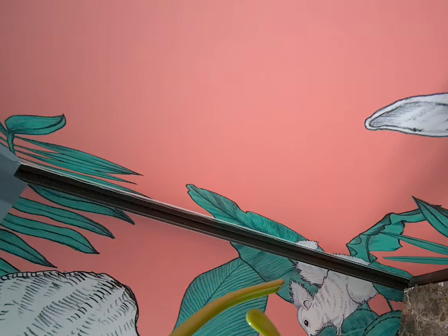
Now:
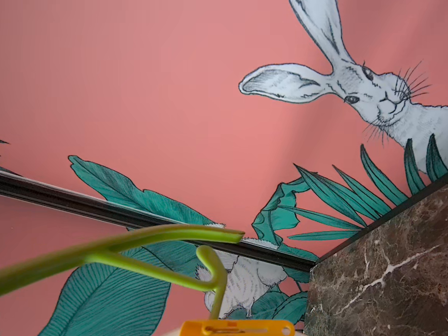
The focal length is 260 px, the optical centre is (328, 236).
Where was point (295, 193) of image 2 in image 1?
[405, 222]
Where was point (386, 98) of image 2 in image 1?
out of view
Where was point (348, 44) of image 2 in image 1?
out of view
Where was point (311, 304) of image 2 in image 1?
[407, 332]
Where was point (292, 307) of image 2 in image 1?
[382, 327]
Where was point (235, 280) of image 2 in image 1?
[325, 296]
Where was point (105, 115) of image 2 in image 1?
[219, 152]
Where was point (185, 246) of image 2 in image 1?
[279, 260]
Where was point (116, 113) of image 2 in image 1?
[229, 151]
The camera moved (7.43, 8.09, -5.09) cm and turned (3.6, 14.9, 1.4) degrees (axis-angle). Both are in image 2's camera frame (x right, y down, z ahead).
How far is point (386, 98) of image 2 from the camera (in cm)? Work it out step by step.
Match in image 1: out of view, so can't triangulate
Estimated depth ≈ 30.5 cm
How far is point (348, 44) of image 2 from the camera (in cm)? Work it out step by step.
Match in image 1: out of view, so can't triangulate
Estimated depth ≈ 26.1 cm
